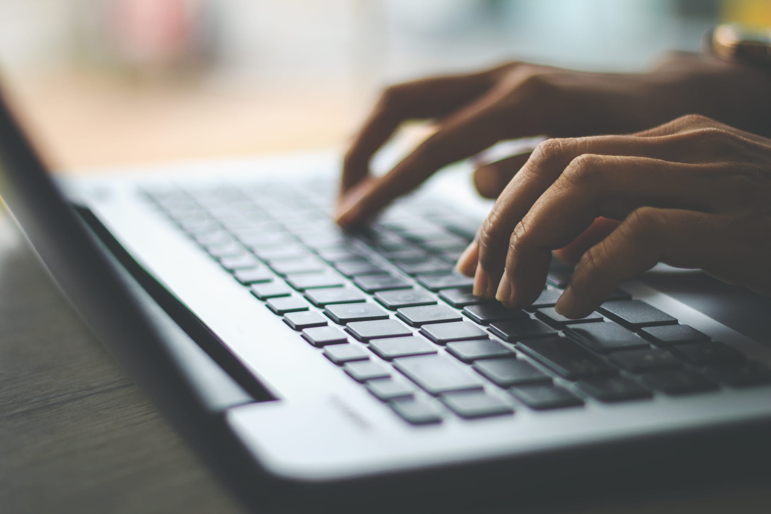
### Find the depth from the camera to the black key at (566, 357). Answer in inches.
11.9

